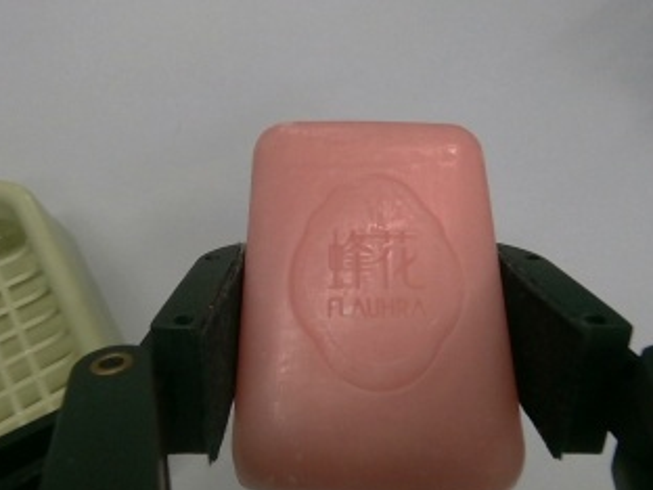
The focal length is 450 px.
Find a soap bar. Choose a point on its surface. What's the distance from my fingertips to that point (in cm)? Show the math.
Where the fingertips would meet: at (359, 277), depth ≈ 11.2 cm
Soap bar: at (377, 401), depth ≈ 7.4 cm
Forward = object depth − fingertip depth = 7.4 − 11.2 = -3.8 cm
Right of the fingertips ≈ -0.1 cm
Down from the fingertips ≈ 1.8 cm
Distance = √(forward² + right² + down²) = √((-3.8)² + (-0.1)² + 1.8²) = 4.2 cm
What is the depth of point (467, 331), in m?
0.079
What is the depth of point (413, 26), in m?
0.274
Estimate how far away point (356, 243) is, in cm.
8.2
